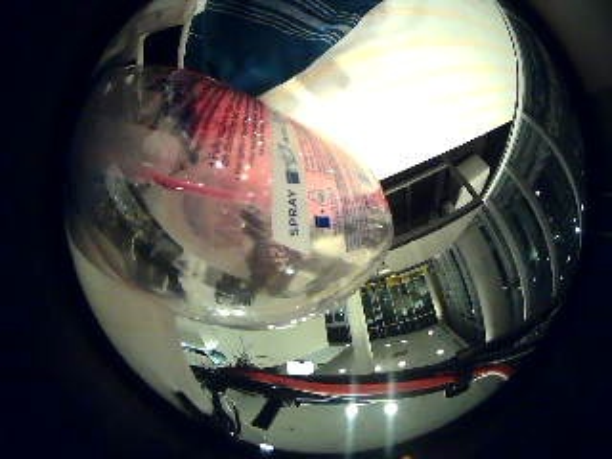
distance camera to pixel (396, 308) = 2951 mm
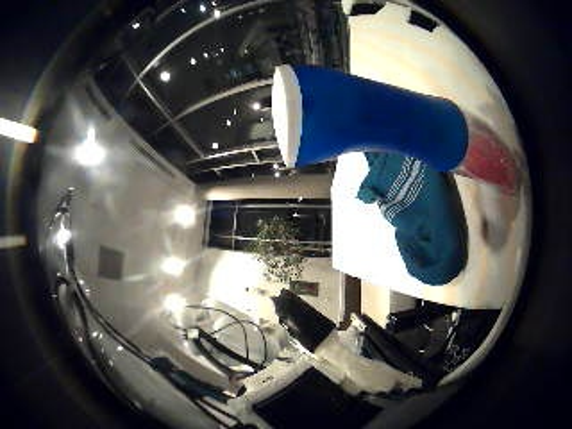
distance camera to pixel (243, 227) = 3392 mm
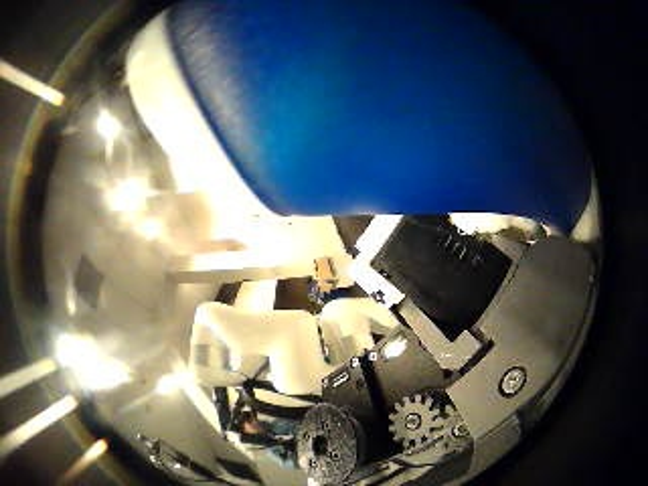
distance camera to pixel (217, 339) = 209 mm
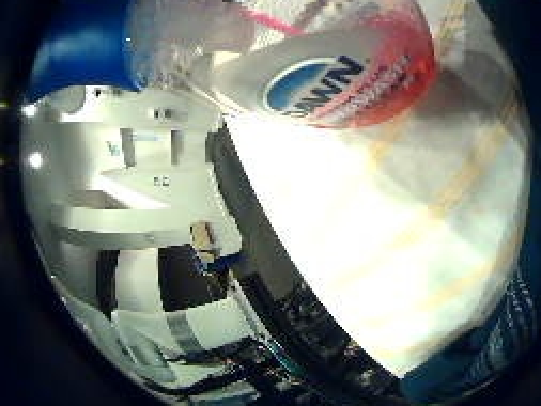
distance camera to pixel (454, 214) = 68 mm
